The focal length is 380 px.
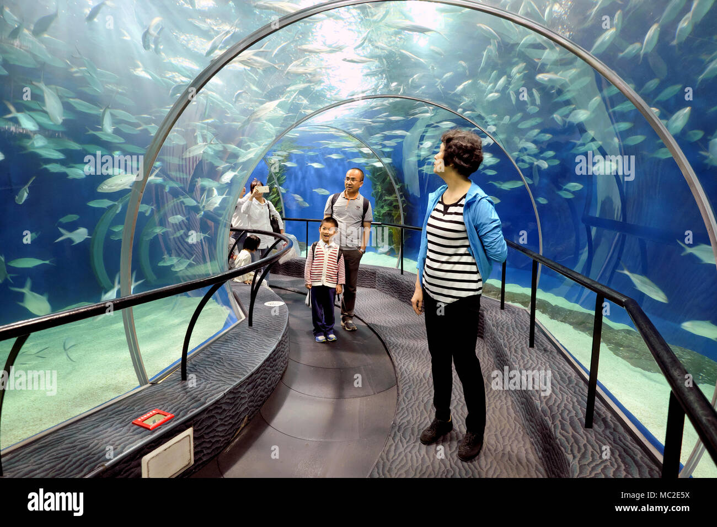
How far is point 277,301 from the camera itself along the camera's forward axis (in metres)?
5.40

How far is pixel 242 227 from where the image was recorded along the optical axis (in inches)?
261

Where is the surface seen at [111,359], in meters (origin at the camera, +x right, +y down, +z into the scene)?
(-1.87, 0.73, 2.86)

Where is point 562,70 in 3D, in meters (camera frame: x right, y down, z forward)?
(2.64, -2.50, 4.89)

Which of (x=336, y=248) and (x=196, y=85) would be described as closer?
(x=196, y=85)

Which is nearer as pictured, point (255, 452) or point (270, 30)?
point (255, 452)

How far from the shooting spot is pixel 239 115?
4402mm

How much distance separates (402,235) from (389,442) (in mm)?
4531

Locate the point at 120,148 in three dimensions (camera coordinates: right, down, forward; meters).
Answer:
(-1.79, -0.87, 2.84)

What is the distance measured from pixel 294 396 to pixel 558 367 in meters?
2.25

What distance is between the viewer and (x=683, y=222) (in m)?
3.36

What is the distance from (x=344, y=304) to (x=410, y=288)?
168 cm

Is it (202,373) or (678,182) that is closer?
(202,373)

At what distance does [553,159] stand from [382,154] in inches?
246

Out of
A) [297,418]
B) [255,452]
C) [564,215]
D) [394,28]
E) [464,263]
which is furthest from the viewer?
[564,215]

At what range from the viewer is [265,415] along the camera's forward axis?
10.2ft

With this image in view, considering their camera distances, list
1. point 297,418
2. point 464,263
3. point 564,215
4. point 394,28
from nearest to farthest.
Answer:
point 464,263
point 297,418
point 394,28
point 564,215

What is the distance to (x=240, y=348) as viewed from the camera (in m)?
3.48

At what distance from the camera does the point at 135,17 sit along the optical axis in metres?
2.81

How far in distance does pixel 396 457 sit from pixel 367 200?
9.97ft

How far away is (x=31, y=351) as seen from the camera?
288 centimetres

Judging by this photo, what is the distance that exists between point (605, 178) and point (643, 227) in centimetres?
93

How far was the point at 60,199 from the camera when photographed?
2.53 metres
